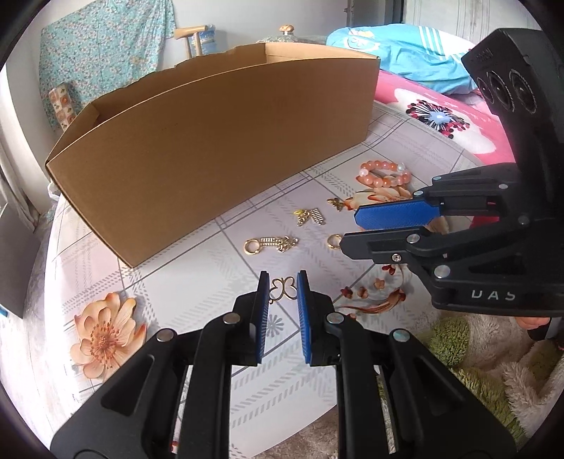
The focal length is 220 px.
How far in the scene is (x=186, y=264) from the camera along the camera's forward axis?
150mm

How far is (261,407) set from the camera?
0.296ft

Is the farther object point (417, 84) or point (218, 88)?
point (417, 84)

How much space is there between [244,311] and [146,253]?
0.370 feet

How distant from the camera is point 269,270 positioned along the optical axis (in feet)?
0.485

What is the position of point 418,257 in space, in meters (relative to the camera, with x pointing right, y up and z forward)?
(0.061, -0.015, 0.084)

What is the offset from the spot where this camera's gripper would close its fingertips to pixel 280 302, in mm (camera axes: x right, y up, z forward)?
(-2, -15, 3)

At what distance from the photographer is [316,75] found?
0.446 ft

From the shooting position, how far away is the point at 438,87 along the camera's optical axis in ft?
1.447

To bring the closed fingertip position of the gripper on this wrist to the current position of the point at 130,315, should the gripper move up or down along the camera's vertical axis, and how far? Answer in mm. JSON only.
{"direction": "down", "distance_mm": 33}

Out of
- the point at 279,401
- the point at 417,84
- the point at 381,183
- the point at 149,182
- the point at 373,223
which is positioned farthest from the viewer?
the point at 417,84

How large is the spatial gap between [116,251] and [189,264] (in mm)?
60

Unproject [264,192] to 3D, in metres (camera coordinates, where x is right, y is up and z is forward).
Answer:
(-0.017, 0.029, 0.194)

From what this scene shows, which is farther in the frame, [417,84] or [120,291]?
[417,84]

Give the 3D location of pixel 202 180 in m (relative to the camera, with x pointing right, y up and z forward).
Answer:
(-0.057, 0.031, 0.143)

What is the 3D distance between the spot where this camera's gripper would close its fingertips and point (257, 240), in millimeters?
42

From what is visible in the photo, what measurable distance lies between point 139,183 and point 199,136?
4.8 cm

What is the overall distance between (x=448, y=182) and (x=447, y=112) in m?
0.304

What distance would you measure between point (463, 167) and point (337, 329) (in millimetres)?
273

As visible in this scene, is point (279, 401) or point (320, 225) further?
point (320, 225)

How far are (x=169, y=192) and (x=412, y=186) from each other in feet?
0.740

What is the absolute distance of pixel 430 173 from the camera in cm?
20.7

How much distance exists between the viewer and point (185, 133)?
11.0 cm

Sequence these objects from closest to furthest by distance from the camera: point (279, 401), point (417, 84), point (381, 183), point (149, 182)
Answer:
point (279, 401) < point (149, 182) < point (381, 183) < point (417, 84)

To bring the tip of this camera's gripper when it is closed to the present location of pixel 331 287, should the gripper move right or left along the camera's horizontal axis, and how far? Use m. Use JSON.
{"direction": "right", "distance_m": 0.032}

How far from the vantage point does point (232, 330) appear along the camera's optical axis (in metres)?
0.073

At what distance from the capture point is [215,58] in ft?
0.805
